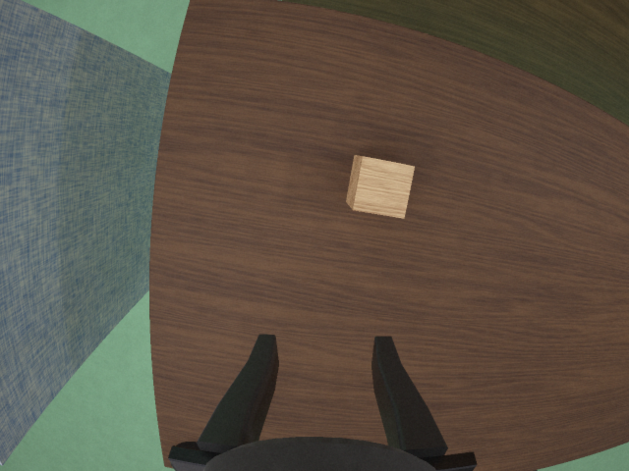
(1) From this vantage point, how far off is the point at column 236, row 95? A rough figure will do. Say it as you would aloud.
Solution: Thirty-three centimetres.
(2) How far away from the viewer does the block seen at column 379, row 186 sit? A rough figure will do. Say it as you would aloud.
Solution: Thirty-one centimetres.
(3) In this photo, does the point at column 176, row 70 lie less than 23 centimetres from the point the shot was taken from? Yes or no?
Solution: No.
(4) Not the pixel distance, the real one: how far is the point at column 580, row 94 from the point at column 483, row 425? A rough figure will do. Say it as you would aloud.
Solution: One hundred thirty-three centimetres.
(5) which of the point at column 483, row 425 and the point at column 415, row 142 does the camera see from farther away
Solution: The point at column 483, row 425.
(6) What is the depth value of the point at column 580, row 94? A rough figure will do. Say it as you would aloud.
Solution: One hundred six centimetres.
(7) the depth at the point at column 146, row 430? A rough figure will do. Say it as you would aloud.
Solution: One hundred forty-six centimetres.
